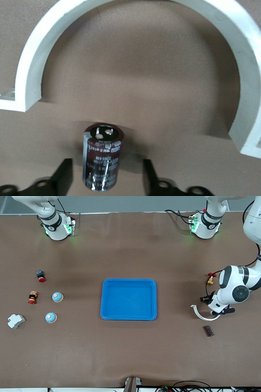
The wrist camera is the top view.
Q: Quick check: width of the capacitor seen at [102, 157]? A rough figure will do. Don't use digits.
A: one inch
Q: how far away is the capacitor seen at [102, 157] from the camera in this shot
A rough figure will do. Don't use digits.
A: five inches
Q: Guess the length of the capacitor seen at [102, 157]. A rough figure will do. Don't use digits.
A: two inches
